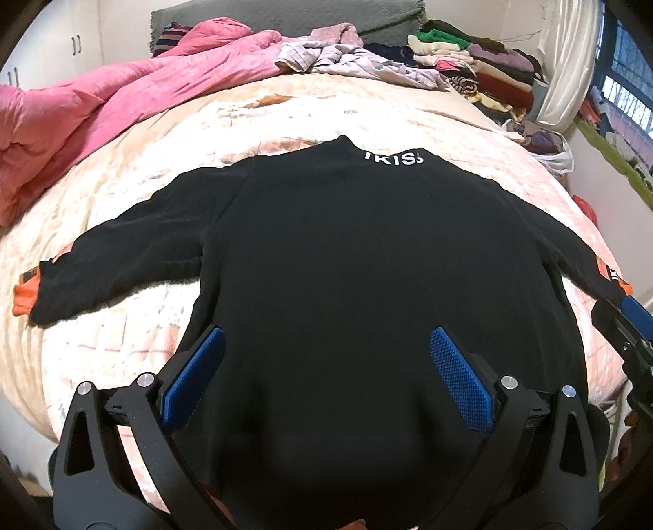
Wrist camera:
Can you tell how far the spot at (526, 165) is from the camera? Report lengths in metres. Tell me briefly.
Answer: Maybe 0.450 m.
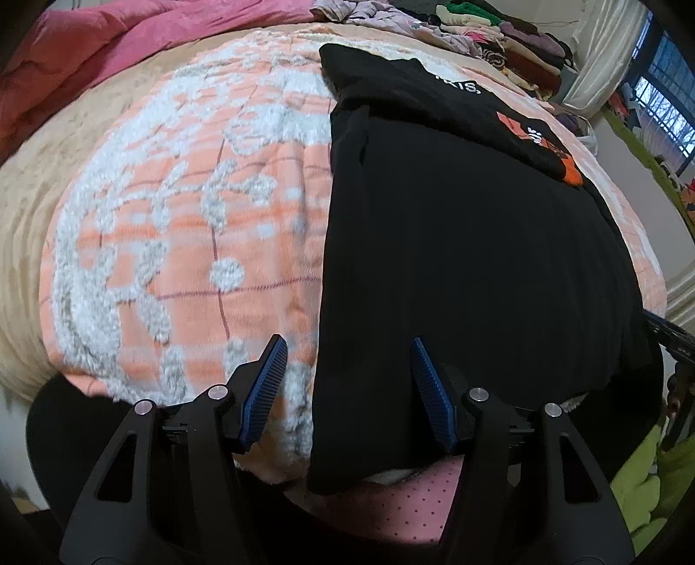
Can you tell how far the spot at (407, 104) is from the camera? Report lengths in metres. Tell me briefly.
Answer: Maybe 0.188 m.
